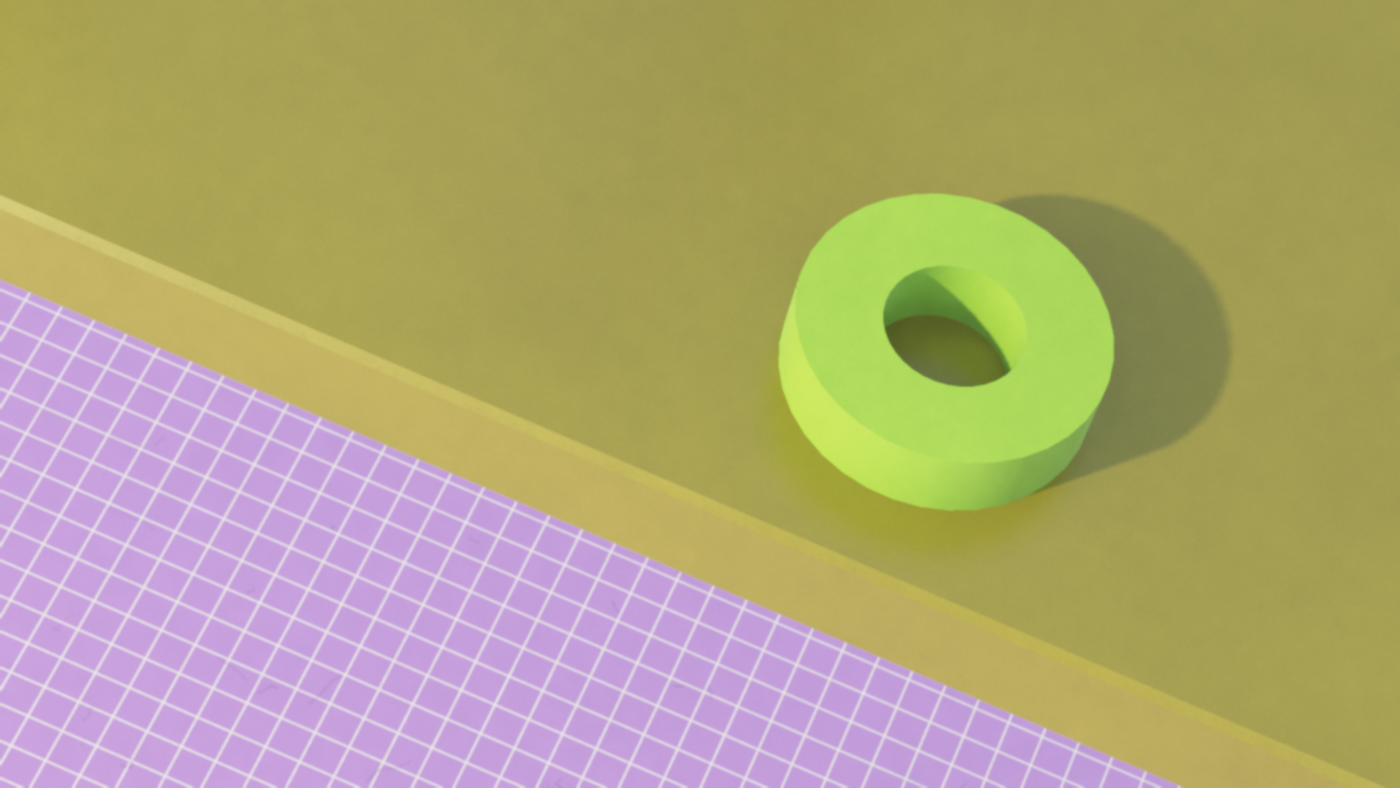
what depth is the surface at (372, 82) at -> 39.4 inches
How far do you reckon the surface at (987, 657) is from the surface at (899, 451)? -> 1.9 inches
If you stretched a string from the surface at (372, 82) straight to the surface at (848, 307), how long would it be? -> 4.8 inches
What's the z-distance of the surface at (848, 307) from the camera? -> 38.0 inches
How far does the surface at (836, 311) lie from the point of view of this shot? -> 37.9 inches
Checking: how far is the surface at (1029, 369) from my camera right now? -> 38.0 inches
